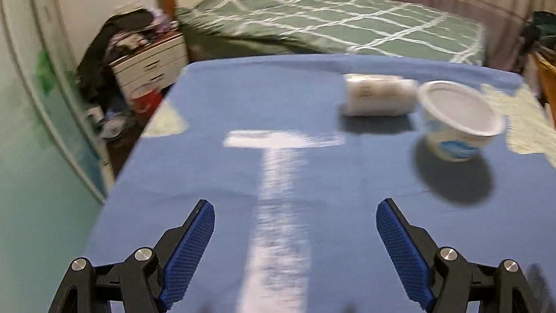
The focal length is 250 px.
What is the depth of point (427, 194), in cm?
18.2
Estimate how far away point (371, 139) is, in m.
0.236
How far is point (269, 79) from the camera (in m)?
0.321
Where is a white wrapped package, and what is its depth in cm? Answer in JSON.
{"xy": [379, 95], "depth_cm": 23.4}
